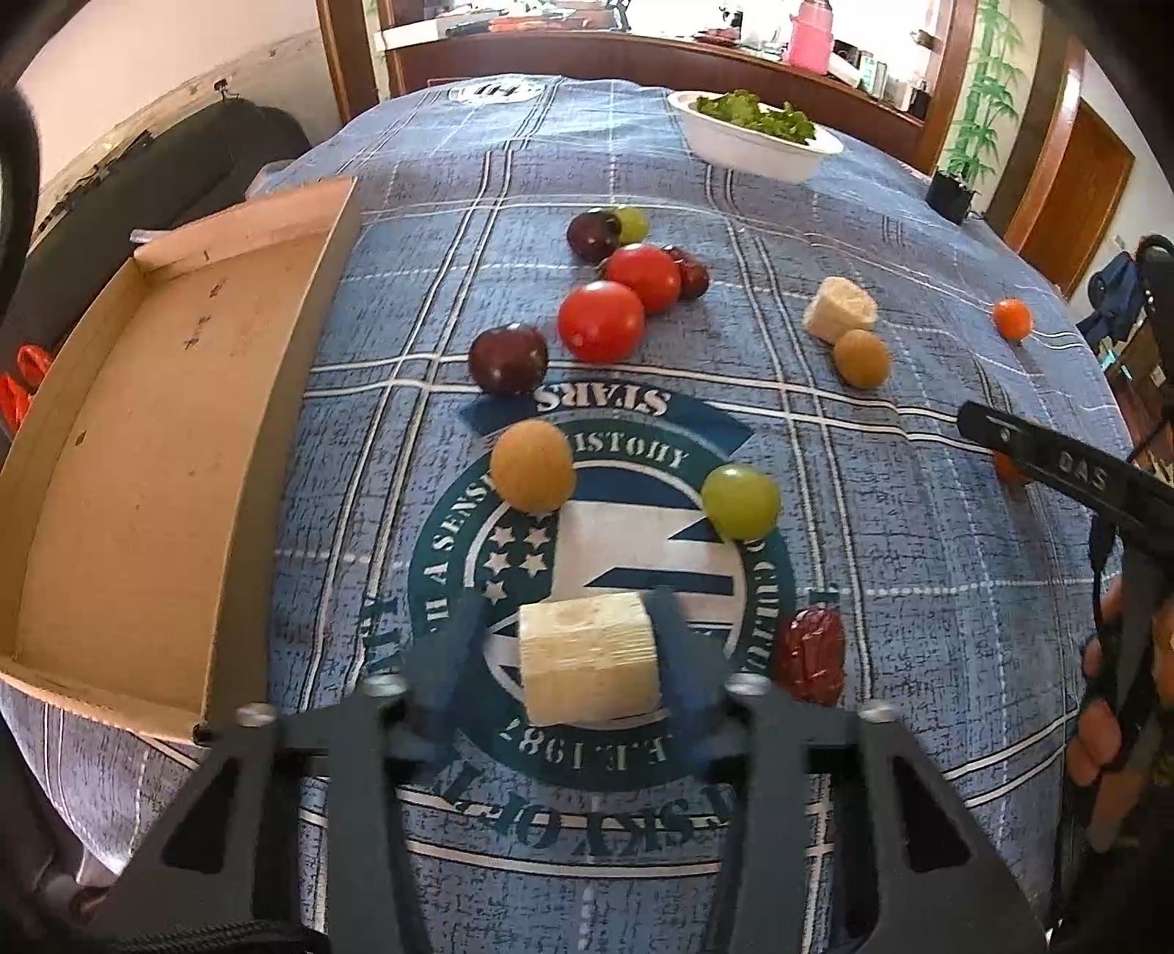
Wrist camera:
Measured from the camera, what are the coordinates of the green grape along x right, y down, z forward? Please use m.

[0.052, 0.006, 0.127]

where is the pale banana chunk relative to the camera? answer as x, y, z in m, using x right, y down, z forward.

[0.005, 0.041, 0.094]

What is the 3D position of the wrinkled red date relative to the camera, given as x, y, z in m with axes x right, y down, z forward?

[0.066, 0.047, 0.102]

